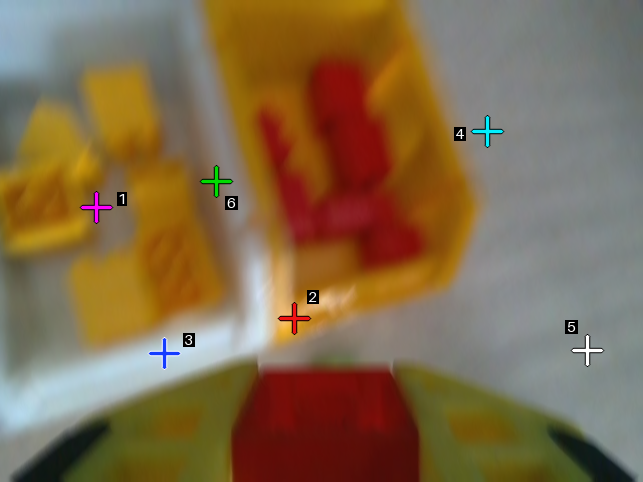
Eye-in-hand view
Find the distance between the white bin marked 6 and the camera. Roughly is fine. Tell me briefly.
Depth: 18 cm.
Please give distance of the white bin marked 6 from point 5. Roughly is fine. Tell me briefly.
Around 31 cm, point to point.
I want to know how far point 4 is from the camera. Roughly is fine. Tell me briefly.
The camera is 33 cm from point 4.
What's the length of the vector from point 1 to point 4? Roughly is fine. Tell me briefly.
Looks like 30 cm.
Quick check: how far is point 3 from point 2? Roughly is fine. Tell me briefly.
Best guess: 6 cm.
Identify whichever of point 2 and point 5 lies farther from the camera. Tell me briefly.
My answer is point 5.
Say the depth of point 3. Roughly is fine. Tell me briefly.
Its depth is about 18 cm.
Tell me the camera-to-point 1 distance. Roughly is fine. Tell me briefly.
22 cm from the camera.
